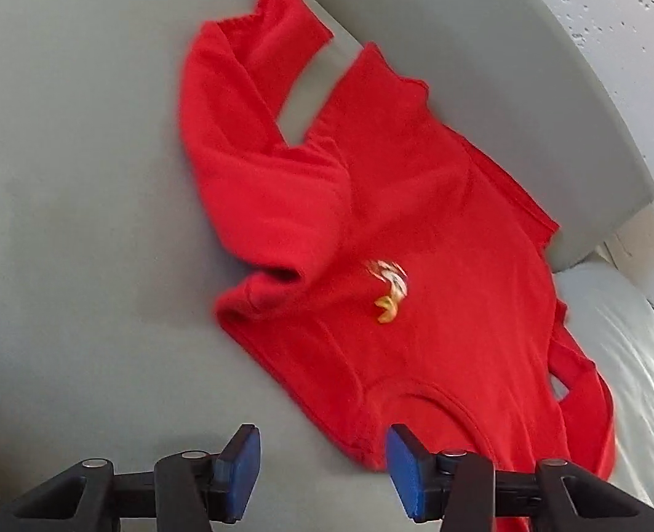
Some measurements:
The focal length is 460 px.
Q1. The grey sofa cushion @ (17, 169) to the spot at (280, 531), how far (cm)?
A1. 17.9 cm

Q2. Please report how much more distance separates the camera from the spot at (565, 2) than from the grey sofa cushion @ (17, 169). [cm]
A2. 44.4 cm

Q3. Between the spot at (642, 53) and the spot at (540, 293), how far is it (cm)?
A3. 48.8 cm

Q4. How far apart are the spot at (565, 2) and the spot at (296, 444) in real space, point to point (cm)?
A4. 77.8 cm

